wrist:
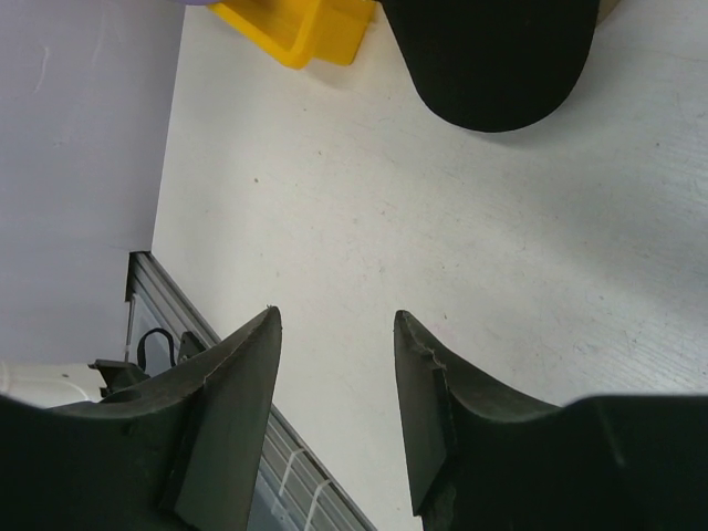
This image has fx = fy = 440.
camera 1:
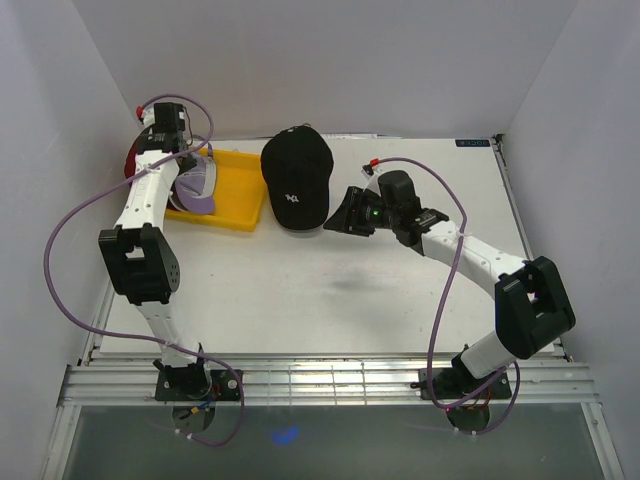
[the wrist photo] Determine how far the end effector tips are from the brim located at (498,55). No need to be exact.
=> 14 centimeters.
